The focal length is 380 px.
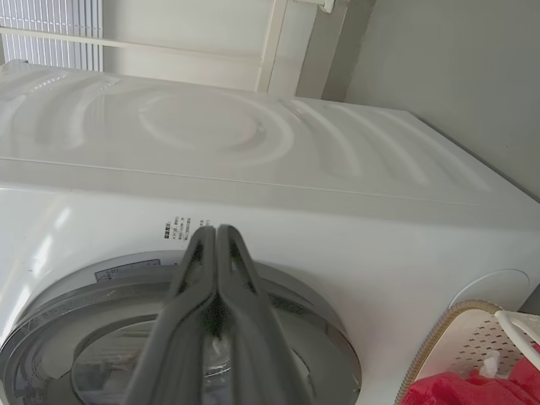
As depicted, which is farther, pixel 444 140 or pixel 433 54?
pixel 433 54

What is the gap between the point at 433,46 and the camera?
812 millimetres

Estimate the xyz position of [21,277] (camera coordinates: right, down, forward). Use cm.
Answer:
(-29.3, 9.0, 40.2)

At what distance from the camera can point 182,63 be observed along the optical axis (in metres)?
1.114

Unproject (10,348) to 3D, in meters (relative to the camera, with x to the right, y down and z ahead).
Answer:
(-0.297, 0.171, 0.392)

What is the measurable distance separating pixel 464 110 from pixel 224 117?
45.3 cm

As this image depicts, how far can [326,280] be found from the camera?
46.1 cm

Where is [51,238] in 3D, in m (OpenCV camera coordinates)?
(-0.240, 0.042, 0.380)

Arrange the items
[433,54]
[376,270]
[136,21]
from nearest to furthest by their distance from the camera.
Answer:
[376,270] < [433,54] < [136,21]

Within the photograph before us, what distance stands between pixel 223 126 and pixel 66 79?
281 mm

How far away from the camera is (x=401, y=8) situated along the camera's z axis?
0.928 m

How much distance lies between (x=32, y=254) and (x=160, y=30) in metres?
0.885

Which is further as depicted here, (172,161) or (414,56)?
(414,56)

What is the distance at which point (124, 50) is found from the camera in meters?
1.059

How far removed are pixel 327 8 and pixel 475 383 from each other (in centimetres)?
94.1

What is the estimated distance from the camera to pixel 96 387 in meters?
0.523

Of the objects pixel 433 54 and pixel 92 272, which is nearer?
pixel 92 272

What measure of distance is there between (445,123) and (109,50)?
0.921 metres

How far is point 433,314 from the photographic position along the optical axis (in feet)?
1.695

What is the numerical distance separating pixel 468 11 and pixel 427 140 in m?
0.278

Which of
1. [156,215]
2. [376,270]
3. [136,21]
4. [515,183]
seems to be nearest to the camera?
[156,215]

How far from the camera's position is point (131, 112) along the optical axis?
50.0cm

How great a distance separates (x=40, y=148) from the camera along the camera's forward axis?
0.387 m
